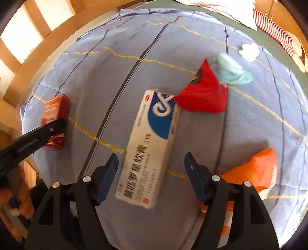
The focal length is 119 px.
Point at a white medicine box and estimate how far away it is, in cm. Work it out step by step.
Position in the image: (151, 146)
Endpoints: (128, 143), (169, 154)
Apparent size = sqrt((169 - 128)^2 + (154 - 143)^2) = 42 px
Actual size: about 5.0 cm
Depth = focal length * actual size / apparent size = 119 * 5.0 / 42 = 14.2 cm
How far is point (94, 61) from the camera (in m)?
0.203
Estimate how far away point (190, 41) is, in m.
0.204
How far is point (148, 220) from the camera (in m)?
0.112
